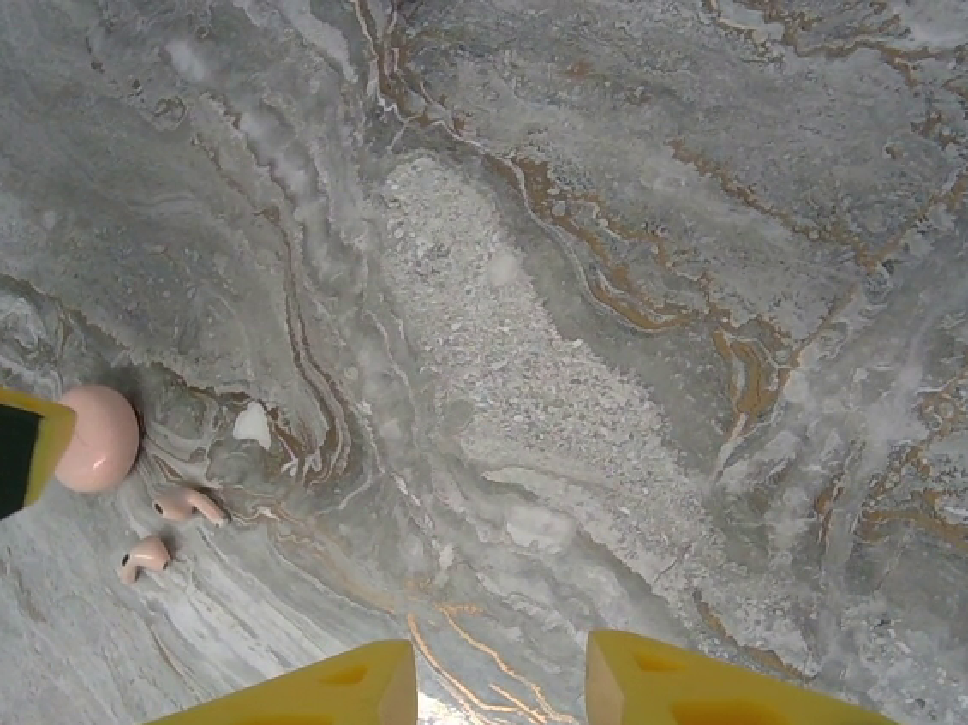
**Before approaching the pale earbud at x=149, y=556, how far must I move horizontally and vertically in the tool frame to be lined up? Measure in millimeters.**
Left: 150 mm; down: 109 mm.

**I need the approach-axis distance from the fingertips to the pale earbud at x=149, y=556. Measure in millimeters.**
167 mm.

